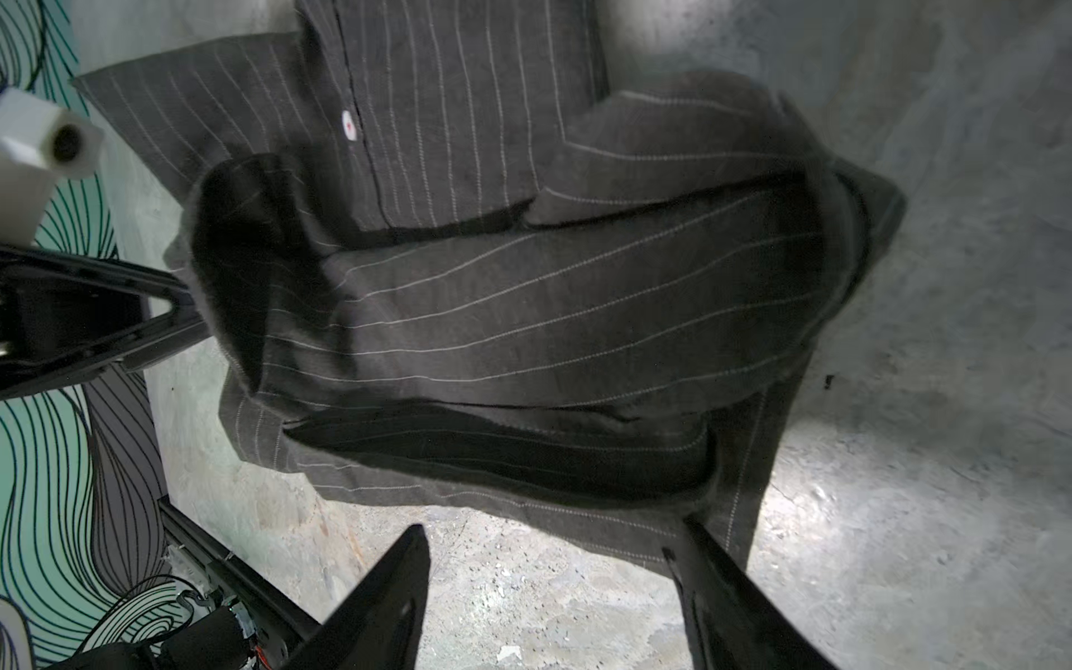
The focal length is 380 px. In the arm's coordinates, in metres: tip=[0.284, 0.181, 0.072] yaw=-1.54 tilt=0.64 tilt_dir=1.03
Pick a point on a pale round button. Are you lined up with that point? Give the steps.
Pale round button: at (348, 119)
Spot straight below the gripper: (621, 457)
Gap right in the image ≈ -0.133 m
Gap up in the image ≈ 0.131 m
Image right, in the arm's axes = (cos(yaw), sin(yaw)) = (cos(-1.54), sin(-1.54)) = (0.031, -1.000)
Image up, in the arm's axes = (-sin(yaw), cos(yaw)) = (1.000, 0.031)
Move = gap right · image right + gap up · image up = -0.133 · (0.031, -1.000) + 0.131 · (1.000, 0.031) = (0.127, 0.137) m
New position = tip + move = (0.284, 0.181) + (0.127, 0.137) = (0.411, 0.318) m
Distance to move = √(0.127² + 0.137²) = 0.187 m
Lined up (within 0.02 m)? 0.187 ≥ 0.02, so no
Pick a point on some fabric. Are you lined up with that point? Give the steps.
Fabric: at (519, 298)
Spot straight below the gripper: (621, 457)
Gap right in the image ≈ -0.035 m
Gap up in the image ≈ 0.055 m
Image right, in the arm's axes = (cos(yaw), sin(yaw)) = (cos(-1.54), sin(-1.54)) = (0.031, -1.000)
Image up, in the arm's axes = (-sin(yaw), cos(yaw)) = (1.000, 0.031)
Move = gap right · image right + gap up · image up = -0.035 · (0.031, -1.000) + 0.055 · (1.000, 0.031) = (0.054, 0.037) m
New position = tip + move = (0.284, 0.181) + (0.054, 0.037) = (0.338, 0.218) m
Distance to move = √(0.054² + 0.037²) = 0.065 m
Lined up (within 0.02 m)? 0.065 ≥ 0.02, so no
